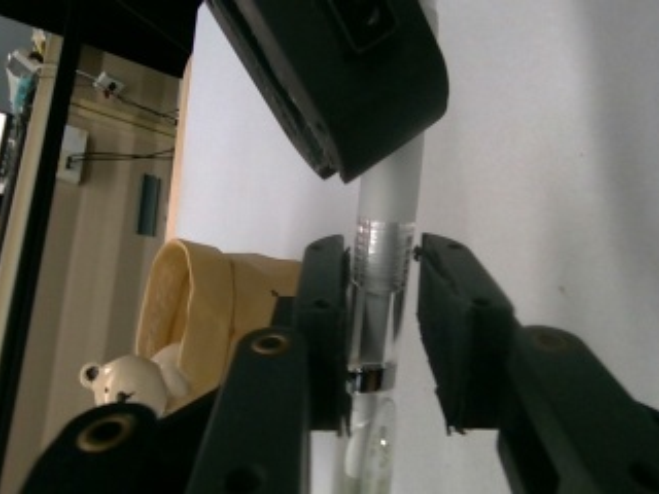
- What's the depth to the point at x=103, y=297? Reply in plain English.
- 53.9 inches.
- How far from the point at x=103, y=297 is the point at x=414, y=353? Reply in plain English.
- Around 54.9 inches.
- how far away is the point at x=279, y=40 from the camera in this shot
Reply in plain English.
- The point at x=279, y=40 sits about 2.6 inches away.
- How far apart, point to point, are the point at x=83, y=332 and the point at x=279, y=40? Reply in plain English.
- About 57.6 inches.
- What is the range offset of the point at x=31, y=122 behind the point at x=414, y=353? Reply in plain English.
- 38.0 inches, approximately.
